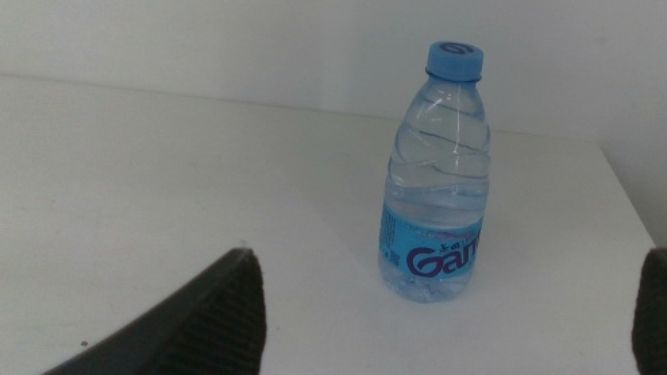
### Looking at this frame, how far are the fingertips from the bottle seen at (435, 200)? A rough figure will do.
9 in

